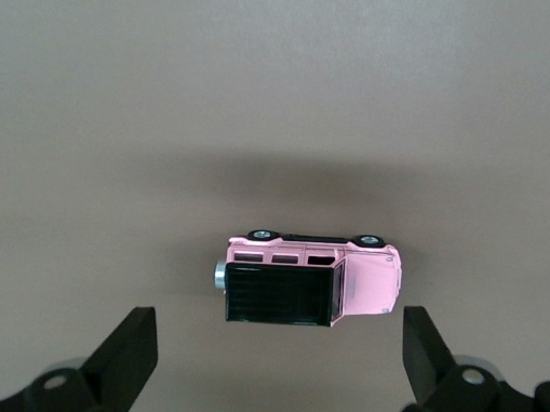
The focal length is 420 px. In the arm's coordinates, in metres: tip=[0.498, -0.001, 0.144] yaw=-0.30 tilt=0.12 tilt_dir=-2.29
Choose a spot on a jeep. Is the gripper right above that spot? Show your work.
Jeep: pixel (360, 273)
Going straight down, the gripper lands at: (303, 199)
Gap right in the picture ≈ 0.041 m
Gap up in the picture ≈ -0.044 m
Picture right, in the arm's axes = (cos(yaw), sin(yaw)) = (cos(-0.30), sin(-0.30)) = (0.955, -0.296)
Picture up, in the arm's axes = (-sin(yaw), cos(yaw)) = (0.296, 0.955)
Move = gap right × picture right + gap up × picture up = 0.041 × (0.955, -0.296) + (-0.044) × (0.296, 0.955) = (0.026, -0.054) m
Target = tip + move = (0.498, -0.001) + (0.026, -0.054) = (0.524, -0.055) m
Length of the move = √(0.026² + (-0.054)²) = 0.060 m
Lined up (within 0.02 m)? 0.060 ≥ 0.02, so no
